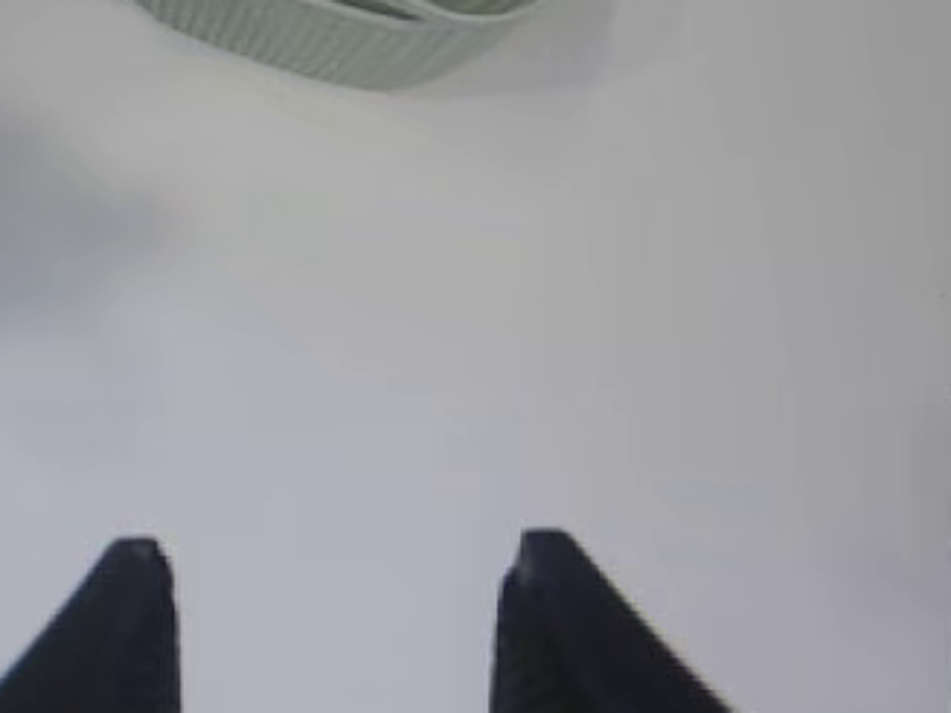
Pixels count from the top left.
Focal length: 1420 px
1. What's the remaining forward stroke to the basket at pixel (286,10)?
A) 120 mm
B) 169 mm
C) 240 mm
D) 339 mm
D
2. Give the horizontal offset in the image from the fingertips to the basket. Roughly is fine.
8 mm left
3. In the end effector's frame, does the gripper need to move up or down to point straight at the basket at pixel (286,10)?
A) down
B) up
A
